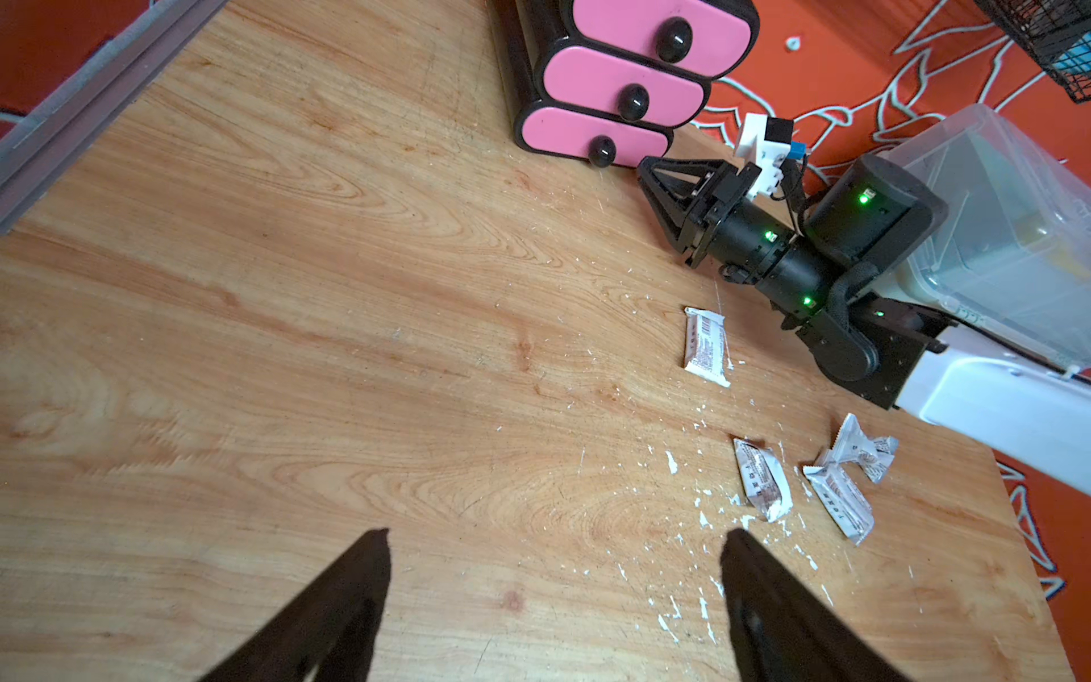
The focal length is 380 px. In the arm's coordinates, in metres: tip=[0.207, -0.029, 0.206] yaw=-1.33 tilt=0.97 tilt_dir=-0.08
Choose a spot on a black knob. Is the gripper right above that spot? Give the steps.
Black knob: at (676, 32)
Spot straight below the gripper: (433, 529)
Gap right in the picture ≈ 0.134 m
Gap up in the picture ≈ 0.354 m
Picture right, in the arm's axes = (cos(yaw), sin(yaw)) = (cos(-1.33), sin(-1.33)) = (0.238, -0.971)
Picture up, in the arm's axes = (-sin(yaw), cos(yaw)) = (0.971, 0.238)
Move = gap right × picture right + gap up × picture up = 0.134 × (0.238, -0.971) + 0.354 × (0.971, 0.238) = (0.376, -0.046) m
Goal = tip + move = (0.207, -0.029) + (0.376, -0.046) = (0.583, -0.075) m
Distance to move = √(0.376² + (-0.046)²) = 0.379 m
Lined up (within 0.02 m)? 0.379 ≥ 0.02, so no
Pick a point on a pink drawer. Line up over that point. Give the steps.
Pink drawer: at (585, 77)
Spot straight below the gripper: (433, 529)
Gap right in the picture ≈ 0.082 m
Gap up in the picture ≈ 0.356 m
Picture right, in the arm's axes = (cos(yaw), sin(yaw)) = (cos(-1.33), sin(-1.33)) = (0.238, -0.971)
Picture up, in the arm's axes = (-sin(yaw), cos(yaw)) = (0.971, 0.238)
Move = gap right × picture right + gap up × picture up = 0.082 × (0.238, -0.971) + 0.356 × (0.971, 0.238) = (0.365, 0.005) m
Goal = tip + move = (0.207, -0.029) + (0.365, 0.005) = (0.572, -0.024) m
Distance to move = √(0.365² + 0.005²) = 0.365 m
Lined up already (within 0.02 m)? 0.365 ≥ 0.02, so no
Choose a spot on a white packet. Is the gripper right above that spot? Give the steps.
White packet: at (706, 337)
Spot straight below the gripper: (433, 529)
Gap right in the picture ≈ 0.260 m
Gap up in the picture ≈ 0.168 m
Picture right, in the arm's axes = (cos(yaw), sin(yaw)) = (cos(-1.33), sin(-1.33)) = (0.238, -0.971)
Picture up, in the arm's axes = (-sin(yaw), cos(yaw)) = (0.971, 0.238)
Move = gap right × picture right + gap up × picture up = 0.260 × (0.238, -0.971) + 0.168 × (0.971, 0.238) = (0.225, -0.212) m
Goal = tip + move = (0.207, -0.029) + (0.225, -0.212) = (0.432, -0.241) m
Distance to move = √(0.225² + (-0.212)²) = 0.309 m
Lined up (within 0.02 m)? 0.309 ≥ 0.02, so no
